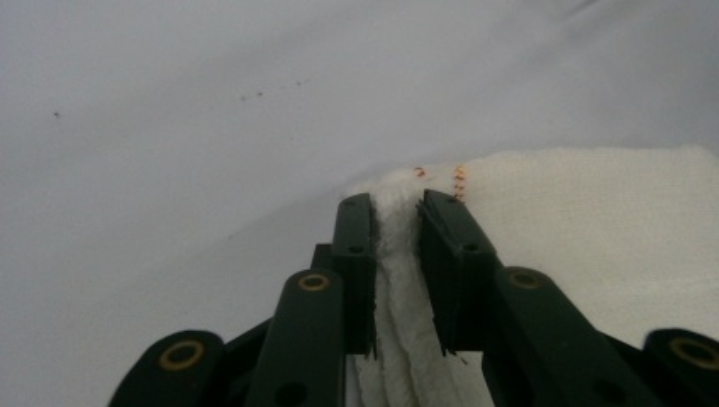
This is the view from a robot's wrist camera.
Range to point <27, 34>?
[A] 128 millimetres [B] 64 millimetres [C] 182 millimetres [D] 91 millimetres
A
Can you tell how far point <379, 105> is from the camera?
[A] 139 millimetres [B] 86 millimetres
A
Tell me the distance from the viewpoint to point <211, 292>.
[A] 214 millimetres [B] 439 millimetres [C] 51 millimetres [D] 104 millimetres
D
